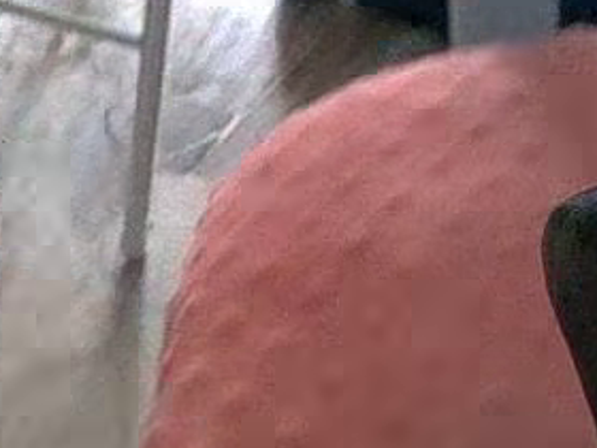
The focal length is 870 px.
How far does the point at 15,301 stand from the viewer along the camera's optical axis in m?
0.762

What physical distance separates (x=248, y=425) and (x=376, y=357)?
3.8 cm

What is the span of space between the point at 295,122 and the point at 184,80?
618 millimetres

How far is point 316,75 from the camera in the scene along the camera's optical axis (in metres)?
0.895

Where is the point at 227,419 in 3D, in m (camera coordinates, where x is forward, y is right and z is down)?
(0.232, -0.019, 0.052)

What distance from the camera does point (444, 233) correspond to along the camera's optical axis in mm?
252

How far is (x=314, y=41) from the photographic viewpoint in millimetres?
931

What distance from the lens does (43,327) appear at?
0.740 metres

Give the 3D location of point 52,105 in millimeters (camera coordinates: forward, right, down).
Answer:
(923, -267, -127)

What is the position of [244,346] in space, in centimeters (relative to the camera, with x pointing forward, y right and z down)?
(24.4, -1.5, 3.4)

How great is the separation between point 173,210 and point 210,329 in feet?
1.852

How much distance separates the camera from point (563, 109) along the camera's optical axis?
0.929 ft

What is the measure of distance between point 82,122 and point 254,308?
0.694m

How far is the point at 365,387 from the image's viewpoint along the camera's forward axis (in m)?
0.227

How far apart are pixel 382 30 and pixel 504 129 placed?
2.188 feet

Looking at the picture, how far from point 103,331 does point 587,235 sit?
669 mm

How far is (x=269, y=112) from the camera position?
87.1 centimetres

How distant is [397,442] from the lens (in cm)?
21.7
